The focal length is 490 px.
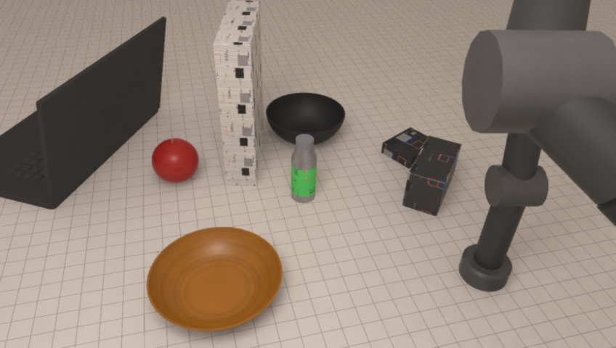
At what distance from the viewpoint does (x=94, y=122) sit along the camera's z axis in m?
0.863

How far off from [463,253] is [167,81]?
832mm

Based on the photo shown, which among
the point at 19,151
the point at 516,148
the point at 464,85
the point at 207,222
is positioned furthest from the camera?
the point at 19,151

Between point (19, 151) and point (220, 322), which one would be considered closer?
point (220, 322)

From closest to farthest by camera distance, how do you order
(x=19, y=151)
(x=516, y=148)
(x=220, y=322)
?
1. (x=516, y=148)
2. (x=220, y=322)
3. (x=19, y=151)

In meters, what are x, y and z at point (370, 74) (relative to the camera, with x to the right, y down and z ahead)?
(0.164, -0.261, 1.293)

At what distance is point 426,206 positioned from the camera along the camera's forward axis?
863 millimetres

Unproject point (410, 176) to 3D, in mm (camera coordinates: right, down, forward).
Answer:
(175, 4, 842)

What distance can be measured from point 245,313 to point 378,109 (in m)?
0.635

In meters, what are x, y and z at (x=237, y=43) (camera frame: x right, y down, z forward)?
(-0.107, -0.199, 0.751)

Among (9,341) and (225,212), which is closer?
(9,341)

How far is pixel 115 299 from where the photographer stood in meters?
0.707

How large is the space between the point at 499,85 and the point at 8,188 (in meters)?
0.887

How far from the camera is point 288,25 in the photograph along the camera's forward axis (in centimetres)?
154.4

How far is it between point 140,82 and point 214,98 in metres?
0.223

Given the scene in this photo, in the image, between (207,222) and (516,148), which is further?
(207,222)

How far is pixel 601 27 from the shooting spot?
1.609 meters

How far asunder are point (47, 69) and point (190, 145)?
61.3 cm

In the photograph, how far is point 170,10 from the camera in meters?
1.612

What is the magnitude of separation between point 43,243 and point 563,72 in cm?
78.9

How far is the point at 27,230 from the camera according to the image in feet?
2.656

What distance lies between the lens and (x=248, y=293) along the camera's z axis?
2.353 ft

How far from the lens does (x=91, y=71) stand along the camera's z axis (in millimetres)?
792
